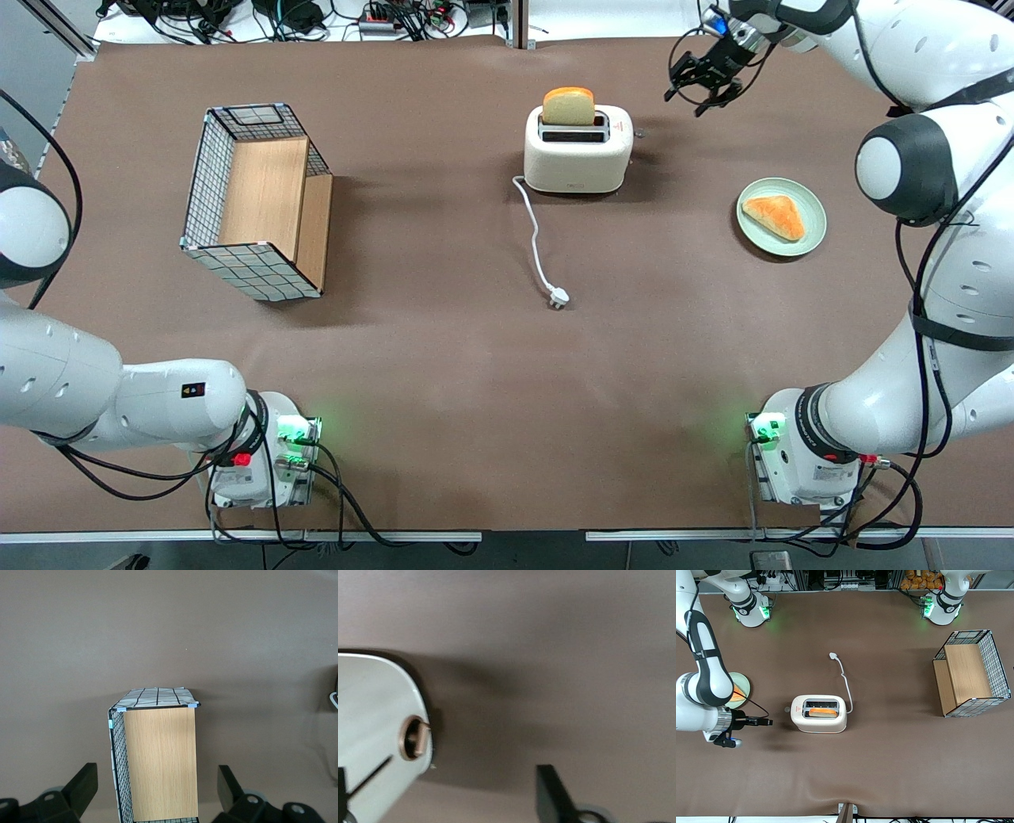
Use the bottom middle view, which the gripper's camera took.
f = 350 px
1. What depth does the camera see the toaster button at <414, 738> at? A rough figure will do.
12 in
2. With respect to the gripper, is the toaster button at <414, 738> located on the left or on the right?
left
